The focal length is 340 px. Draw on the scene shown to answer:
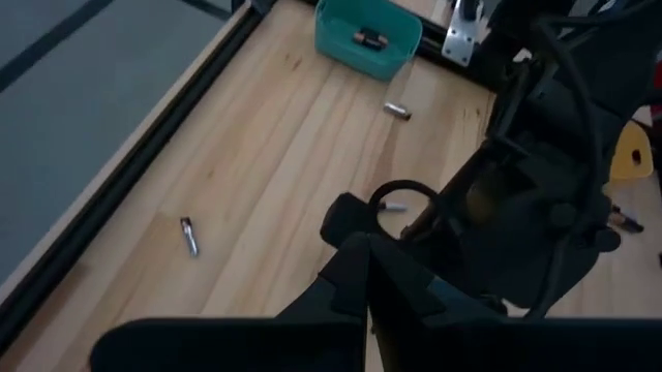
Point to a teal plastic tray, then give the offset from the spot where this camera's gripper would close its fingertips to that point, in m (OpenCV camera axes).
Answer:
(368, 37), offset (0.047, -0.263, 0.425)

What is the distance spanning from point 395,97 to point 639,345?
1.675 ft

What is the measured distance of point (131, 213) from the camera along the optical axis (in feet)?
1.177

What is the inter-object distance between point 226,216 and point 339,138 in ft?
0.601

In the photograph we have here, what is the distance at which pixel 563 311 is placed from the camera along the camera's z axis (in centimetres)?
42.9

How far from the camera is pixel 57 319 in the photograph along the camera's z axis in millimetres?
305

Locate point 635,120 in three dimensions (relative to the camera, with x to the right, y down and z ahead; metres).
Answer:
(0.566, -0.130, 0.620)

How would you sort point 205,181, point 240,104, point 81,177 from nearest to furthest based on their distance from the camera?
1. point 205,181
2. point 240,104
3. point 81,177

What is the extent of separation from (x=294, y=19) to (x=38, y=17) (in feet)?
4.961

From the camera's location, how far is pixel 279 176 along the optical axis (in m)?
0.417

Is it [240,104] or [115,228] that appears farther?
[240,104]

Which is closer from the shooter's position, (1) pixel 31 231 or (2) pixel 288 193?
(2) pixel 288 193

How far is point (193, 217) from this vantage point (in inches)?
14.64

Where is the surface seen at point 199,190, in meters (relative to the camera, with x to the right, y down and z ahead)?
(-0.155, 0.001, 0.386)

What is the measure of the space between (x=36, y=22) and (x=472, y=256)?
6.280ft

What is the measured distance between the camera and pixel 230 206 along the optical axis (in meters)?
0.387

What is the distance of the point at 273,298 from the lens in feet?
1.170

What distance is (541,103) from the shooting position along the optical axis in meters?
0.211
